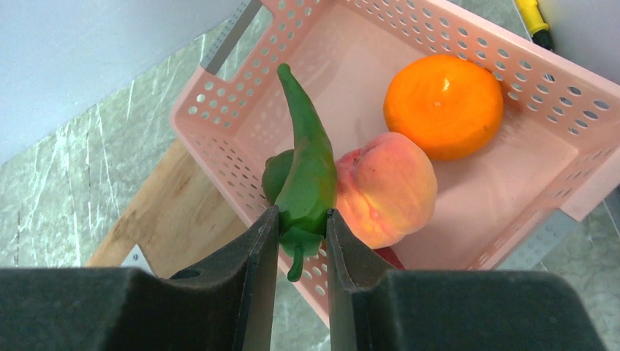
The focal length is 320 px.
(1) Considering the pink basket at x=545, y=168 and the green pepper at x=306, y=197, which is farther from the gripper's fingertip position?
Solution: pink basket
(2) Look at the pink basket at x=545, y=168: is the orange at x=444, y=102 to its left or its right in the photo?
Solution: left
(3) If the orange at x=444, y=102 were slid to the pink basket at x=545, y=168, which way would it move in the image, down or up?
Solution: down
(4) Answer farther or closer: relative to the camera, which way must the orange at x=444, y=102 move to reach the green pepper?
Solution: closer
